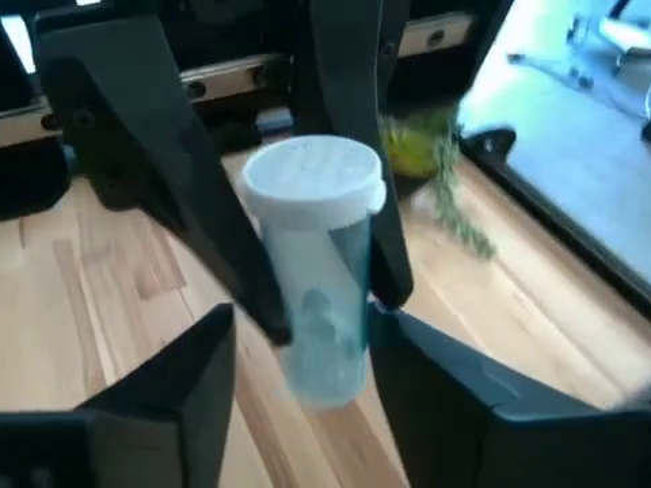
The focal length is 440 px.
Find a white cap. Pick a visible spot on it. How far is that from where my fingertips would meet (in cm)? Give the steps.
Where the fingertips would meet: at (309, 319), depth ≈ 10.9 cm
White cap: at (313, 183), depth ≈ 7.6 cm
Ahead = object depth - fingertip depth = 7.6 - 10.9 = -3.3 cm
Right of the fingertips ≈ -0.2 cm
Down from the fingertips ≈ -2.9 cm
Straight-line distance = √(ahead² + right² + down²) = √((-3.3)² + (-0.2)² + (-2.9)²) = 4.4 cm
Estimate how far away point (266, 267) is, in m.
0.09
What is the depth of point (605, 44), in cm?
314.5
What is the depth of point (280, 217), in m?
0.08
